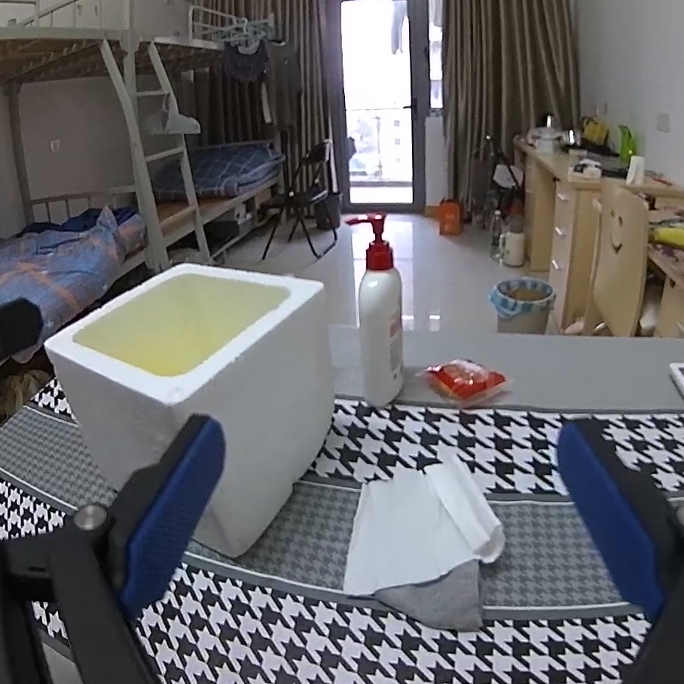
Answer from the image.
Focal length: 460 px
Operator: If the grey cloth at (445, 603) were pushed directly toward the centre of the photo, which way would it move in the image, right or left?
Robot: Left
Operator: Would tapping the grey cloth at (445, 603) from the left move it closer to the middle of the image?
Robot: No
